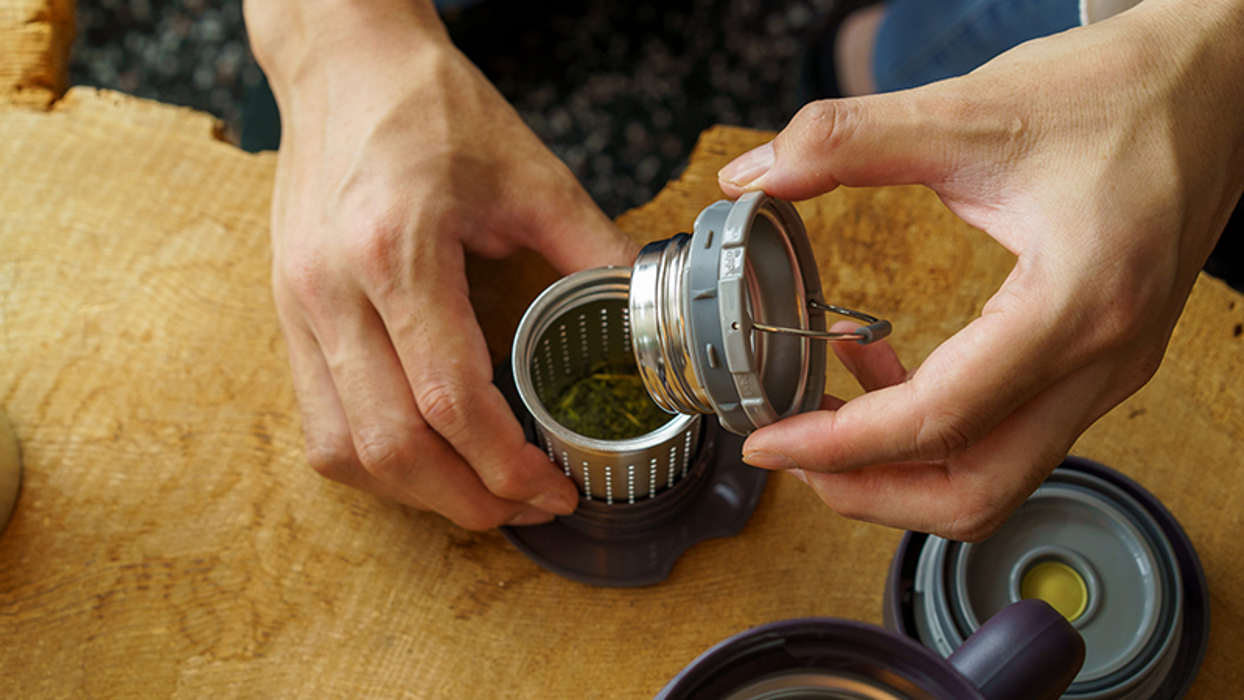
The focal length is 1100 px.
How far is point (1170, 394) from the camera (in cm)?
33.1
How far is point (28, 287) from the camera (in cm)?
34.1
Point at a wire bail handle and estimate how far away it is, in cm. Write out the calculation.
Position in the image: (820, 335)
Edges: (751, 324), (891, 327)
Apparent span = sqrt((891 - 751)^2 + (327 - 324)^2) = 140 px
Physical span: about 3.2 cm
Distance = focal length * physical span / apparent span = 1100 * 3.2 / 140 = 25.1 cm
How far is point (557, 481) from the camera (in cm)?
31.5
